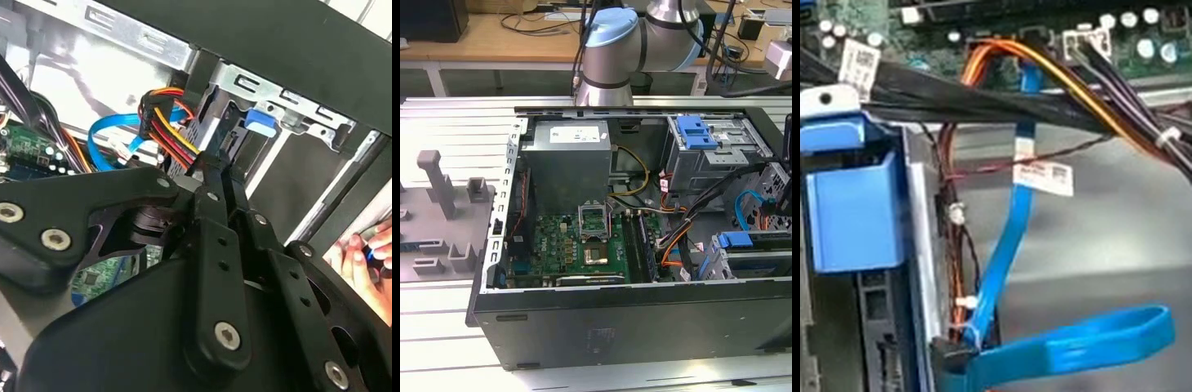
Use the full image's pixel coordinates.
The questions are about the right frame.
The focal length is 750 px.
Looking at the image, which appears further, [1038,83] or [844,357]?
[1038,83]

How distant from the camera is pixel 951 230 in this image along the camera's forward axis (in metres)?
0.277

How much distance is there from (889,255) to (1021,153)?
107 millimetres

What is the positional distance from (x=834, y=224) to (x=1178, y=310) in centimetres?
20.7

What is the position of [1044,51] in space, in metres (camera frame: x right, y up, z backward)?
(0.018, 0.055, -0.290)

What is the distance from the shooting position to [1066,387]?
1.159 ft

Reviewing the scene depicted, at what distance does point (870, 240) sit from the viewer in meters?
0.192

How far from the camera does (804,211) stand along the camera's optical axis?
0.195 metres

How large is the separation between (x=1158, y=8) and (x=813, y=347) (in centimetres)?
21.6

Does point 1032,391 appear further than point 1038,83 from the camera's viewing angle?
Yes

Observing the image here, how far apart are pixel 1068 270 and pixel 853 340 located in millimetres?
171

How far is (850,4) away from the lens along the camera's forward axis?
1.091 ft

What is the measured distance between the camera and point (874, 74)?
0.263 meters

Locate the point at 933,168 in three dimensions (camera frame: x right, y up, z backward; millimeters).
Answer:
(-22, 9, -258)

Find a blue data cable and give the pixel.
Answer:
[1057,340]

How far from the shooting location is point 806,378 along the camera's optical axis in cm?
19.8

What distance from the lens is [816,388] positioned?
7.79 inches

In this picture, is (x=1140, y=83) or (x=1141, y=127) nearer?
(x=1141, y=127)
